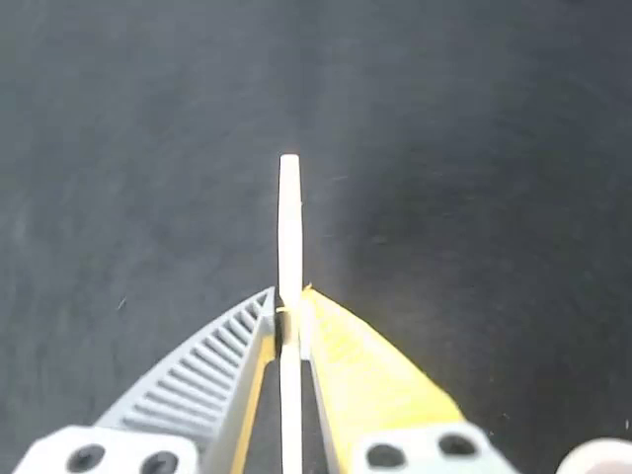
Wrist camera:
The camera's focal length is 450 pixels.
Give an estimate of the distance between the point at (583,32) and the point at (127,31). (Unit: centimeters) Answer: 15.8
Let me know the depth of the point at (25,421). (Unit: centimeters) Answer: 18.6
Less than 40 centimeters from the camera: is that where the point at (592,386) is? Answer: Yep.
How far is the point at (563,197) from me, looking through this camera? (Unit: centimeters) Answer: 16.2
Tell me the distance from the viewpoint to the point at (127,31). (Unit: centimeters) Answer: 16.1
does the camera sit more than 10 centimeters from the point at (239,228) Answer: Yep.
